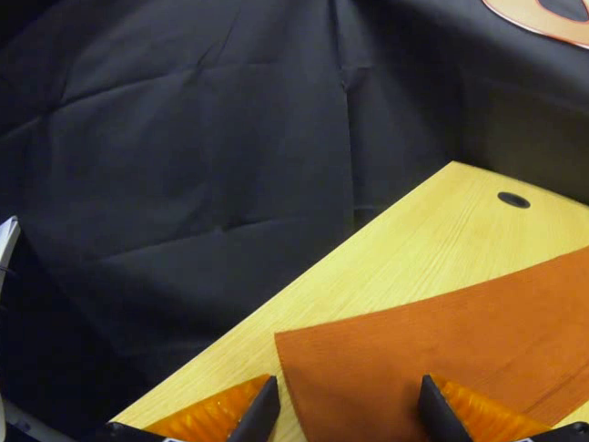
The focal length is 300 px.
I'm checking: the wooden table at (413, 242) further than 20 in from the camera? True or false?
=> false
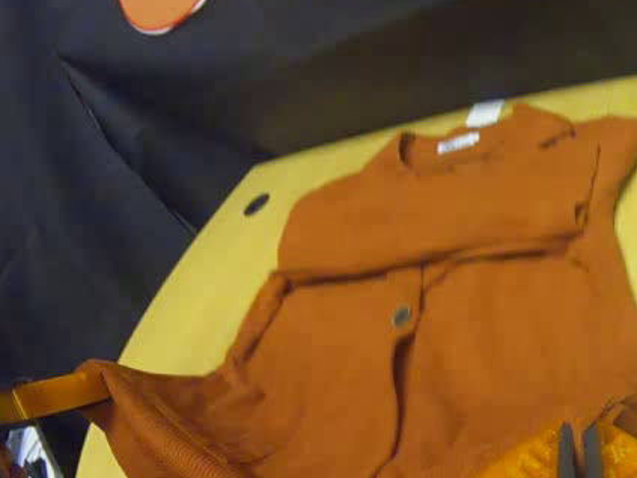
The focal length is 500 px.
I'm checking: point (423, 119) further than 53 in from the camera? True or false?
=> false
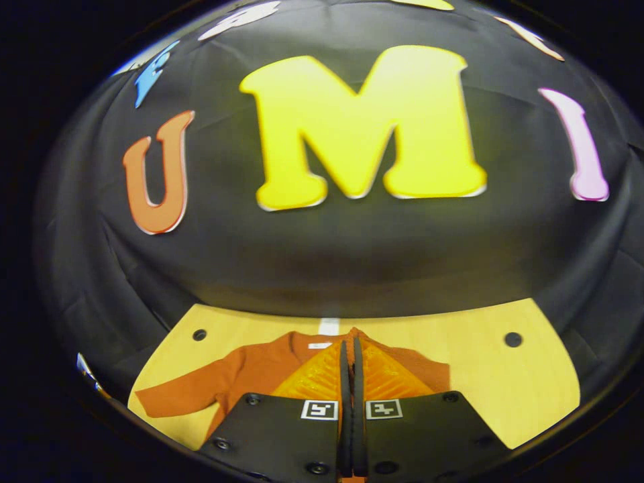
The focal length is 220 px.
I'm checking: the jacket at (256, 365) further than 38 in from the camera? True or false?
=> false
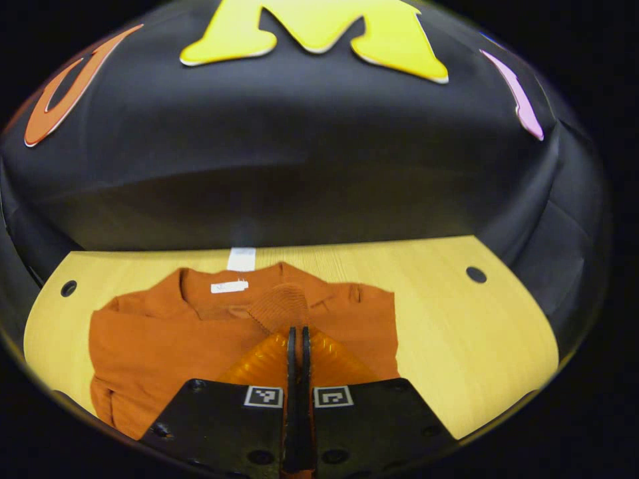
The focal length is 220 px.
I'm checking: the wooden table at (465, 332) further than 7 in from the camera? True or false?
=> true
